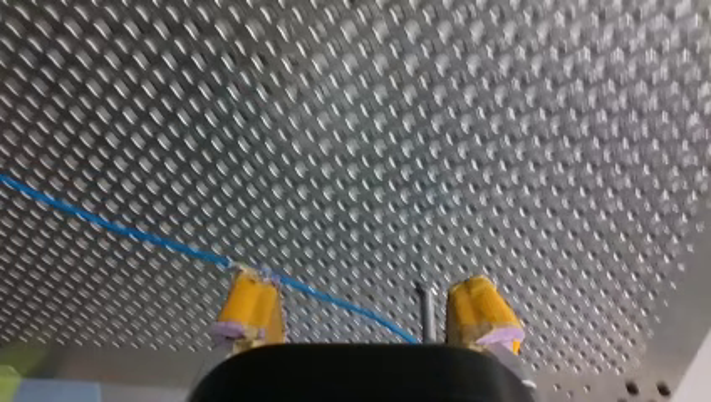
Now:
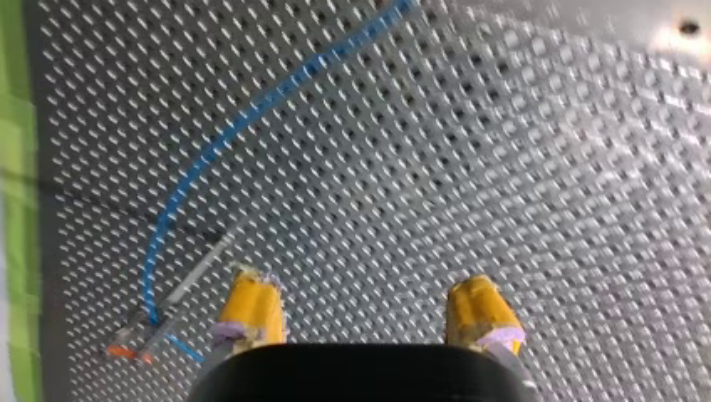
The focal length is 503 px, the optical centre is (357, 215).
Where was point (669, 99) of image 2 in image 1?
out of view
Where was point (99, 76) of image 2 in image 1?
out of view
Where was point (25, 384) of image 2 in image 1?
out of view
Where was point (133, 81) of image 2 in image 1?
out of view
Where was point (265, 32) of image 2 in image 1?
out of view
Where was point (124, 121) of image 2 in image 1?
out of view
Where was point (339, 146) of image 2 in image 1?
out of view
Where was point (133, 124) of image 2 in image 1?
out of view
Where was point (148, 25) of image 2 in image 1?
out of view
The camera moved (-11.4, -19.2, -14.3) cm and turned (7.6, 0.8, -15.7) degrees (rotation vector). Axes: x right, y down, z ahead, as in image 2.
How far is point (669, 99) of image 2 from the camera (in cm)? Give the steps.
Same point in image 1: out of view, so can't triangulate
Depth by eye: about 35.7 cm
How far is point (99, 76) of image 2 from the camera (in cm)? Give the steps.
Same point in image 1: out of view, so can't triangulate
Depth by eye: about 43.9 cm
